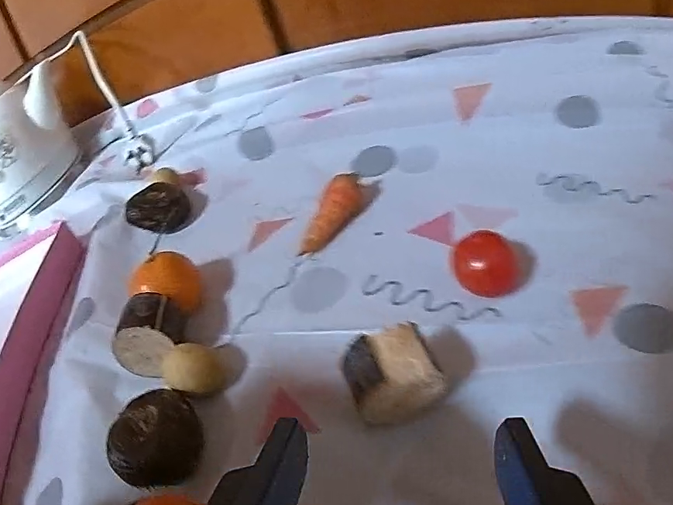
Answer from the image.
### Horizontal position check: is the tomato near (485, 264) right or left of the carrot in the image?
right

### I need to know whether the tomato near (485, 264) is too wide for fingers that open to 1 cm. Is it?
yes

